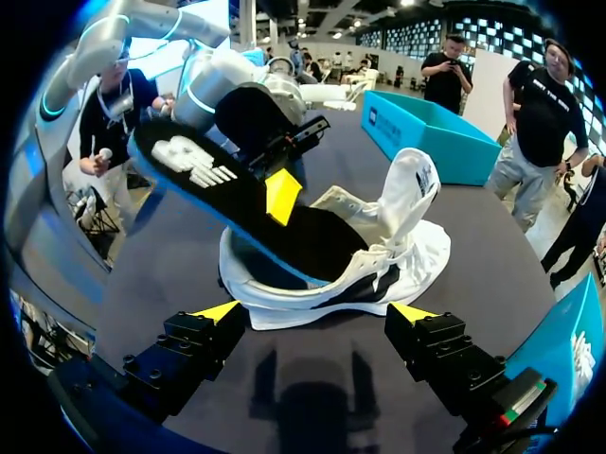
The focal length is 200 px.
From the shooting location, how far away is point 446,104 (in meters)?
1.218

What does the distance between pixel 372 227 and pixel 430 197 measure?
0.269 feet

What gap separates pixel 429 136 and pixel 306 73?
3333 mm

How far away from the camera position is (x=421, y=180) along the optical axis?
0.149 meters

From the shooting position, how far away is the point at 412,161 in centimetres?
15.4

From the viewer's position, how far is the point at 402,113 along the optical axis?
35.4cm

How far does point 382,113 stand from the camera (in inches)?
17.78

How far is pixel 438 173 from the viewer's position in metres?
0.382

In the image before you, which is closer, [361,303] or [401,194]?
[401,194]

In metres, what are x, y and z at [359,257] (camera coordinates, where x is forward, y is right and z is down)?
(0.159, 0.035, 0.021)

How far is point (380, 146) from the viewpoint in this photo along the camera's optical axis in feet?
1.657

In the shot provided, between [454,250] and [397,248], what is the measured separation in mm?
192

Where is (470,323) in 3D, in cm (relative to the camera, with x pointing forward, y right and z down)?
(19.8, 22.0, 13.1)

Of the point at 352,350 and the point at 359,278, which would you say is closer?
the point at 359,278

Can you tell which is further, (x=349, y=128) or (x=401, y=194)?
(x=349, y=128)

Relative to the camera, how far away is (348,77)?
2.256 metres

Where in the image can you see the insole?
(218, 190)

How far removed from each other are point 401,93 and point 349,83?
3.605 metres
